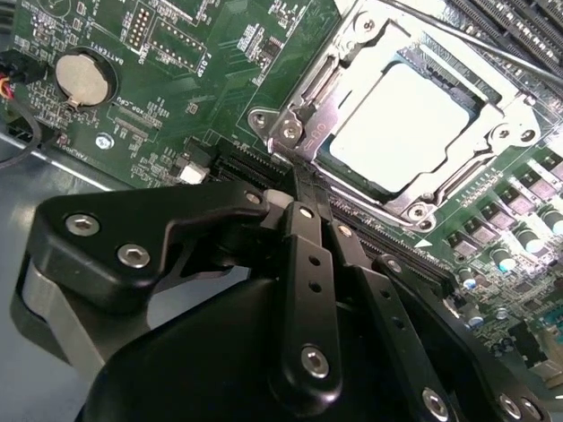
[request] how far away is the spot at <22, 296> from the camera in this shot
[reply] 7.4 cm
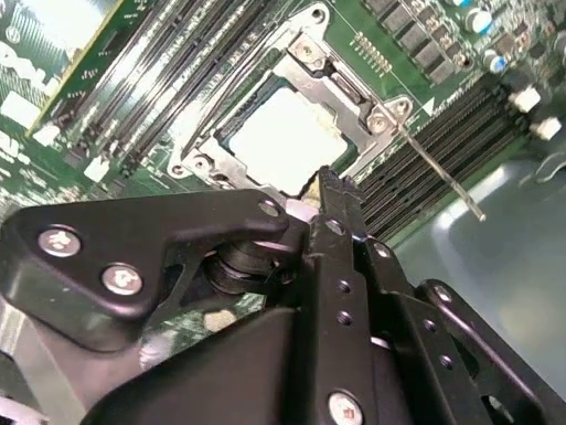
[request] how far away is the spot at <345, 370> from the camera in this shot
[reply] 6.9 cm
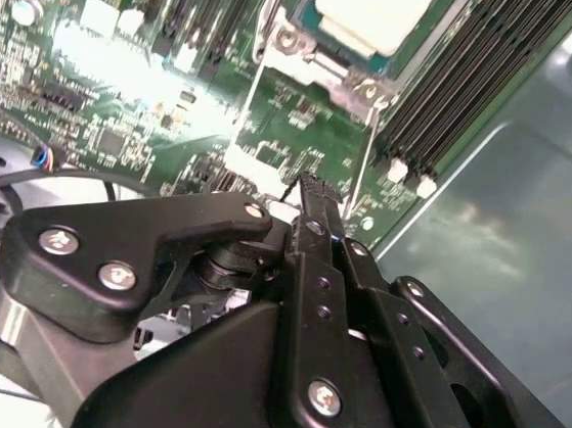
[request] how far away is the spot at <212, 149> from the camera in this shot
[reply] 20.8 cm
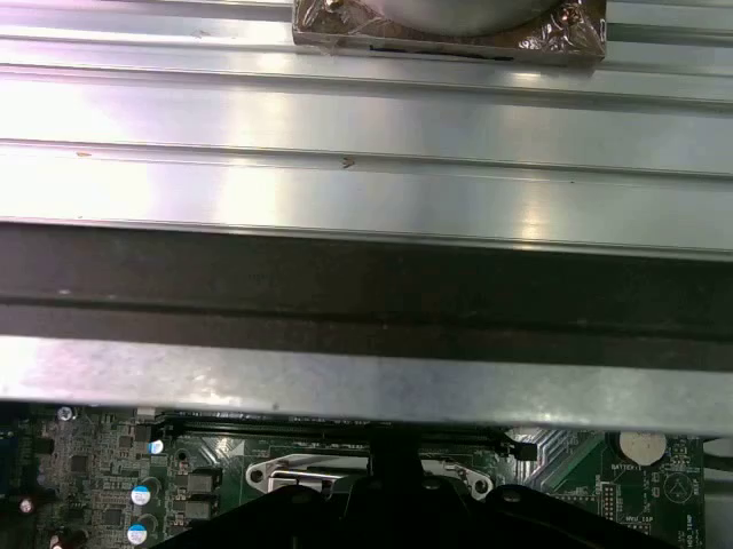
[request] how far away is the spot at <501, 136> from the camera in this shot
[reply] 23.3 cm
